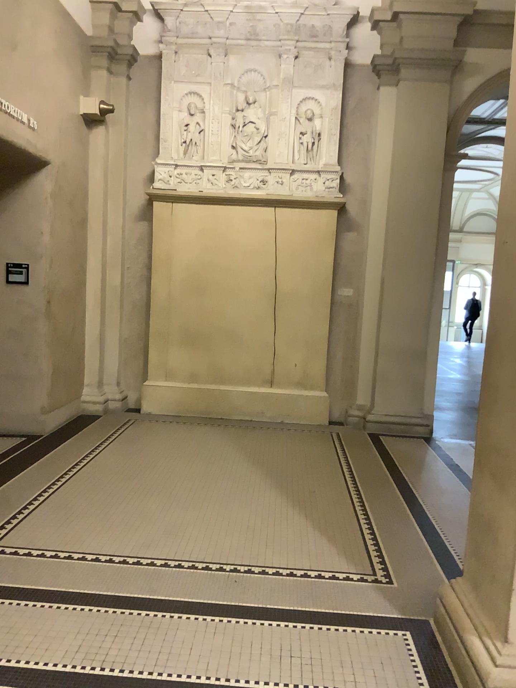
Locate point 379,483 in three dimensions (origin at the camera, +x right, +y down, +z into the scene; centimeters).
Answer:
(100, 121, 471)

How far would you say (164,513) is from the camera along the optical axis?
3934 millimetres

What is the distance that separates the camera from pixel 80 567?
3.16 meters

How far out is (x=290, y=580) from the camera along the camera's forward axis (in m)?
3.15

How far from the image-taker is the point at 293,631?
2.68 metres

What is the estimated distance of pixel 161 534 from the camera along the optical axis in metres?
3.61

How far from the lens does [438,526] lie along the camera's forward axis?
4.01 metres

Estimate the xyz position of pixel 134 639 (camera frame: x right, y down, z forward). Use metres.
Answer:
(-0.55, 1.35, 2.55)

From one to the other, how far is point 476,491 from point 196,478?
255 centimetres

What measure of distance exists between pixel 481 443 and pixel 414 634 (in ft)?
3.16

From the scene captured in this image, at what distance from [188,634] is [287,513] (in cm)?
154

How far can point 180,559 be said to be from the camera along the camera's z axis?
331cm

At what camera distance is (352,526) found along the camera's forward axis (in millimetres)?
3891

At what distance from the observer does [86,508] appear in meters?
3.93

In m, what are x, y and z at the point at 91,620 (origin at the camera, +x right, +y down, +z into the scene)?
(-0.78, 1.33, 2.69)
